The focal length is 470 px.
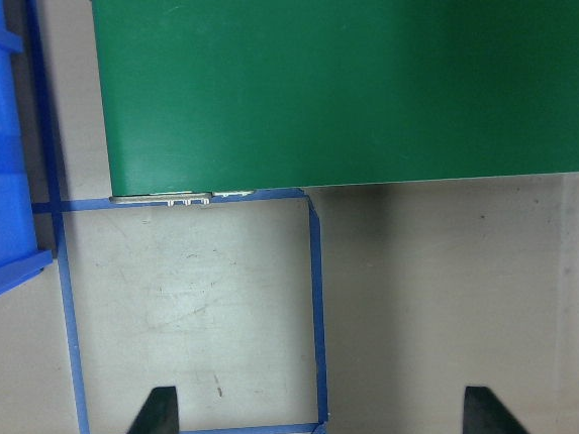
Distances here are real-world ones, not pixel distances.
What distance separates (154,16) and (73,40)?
0.370 feet

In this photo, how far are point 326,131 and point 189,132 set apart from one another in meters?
0.107

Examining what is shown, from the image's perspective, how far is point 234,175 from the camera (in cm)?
36.9

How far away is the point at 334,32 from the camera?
35.9cm

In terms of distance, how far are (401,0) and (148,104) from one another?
0.682 ft

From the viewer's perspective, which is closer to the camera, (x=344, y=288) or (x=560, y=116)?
(x=560, y=116)

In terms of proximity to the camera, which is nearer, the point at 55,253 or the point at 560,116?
the point at 560,116

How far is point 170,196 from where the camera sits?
37.0 centimetres

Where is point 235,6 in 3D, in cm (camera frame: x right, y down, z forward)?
(-4.0, -15.7, 35.4)

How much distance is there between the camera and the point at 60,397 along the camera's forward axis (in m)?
0.460

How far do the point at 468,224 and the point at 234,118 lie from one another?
9.66 inches

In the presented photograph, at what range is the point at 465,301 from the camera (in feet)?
1.510

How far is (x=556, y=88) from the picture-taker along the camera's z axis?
0.369 m

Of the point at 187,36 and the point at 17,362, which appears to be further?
the point at 17,362

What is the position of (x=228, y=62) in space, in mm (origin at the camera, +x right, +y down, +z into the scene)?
(-46, -118, 359)

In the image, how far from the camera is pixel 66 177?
1.424 feet

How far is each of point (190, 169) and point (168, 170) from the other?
1.7 centimetres

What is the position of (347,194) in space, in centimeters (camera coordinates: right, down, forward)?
(5.4, -2.1, 44.4)

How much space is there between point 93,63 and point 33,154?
101 mm

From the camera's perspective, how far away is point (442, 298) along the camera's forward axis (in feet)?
1.507

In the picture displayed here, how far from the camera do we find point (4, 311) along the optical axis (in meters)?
0.448
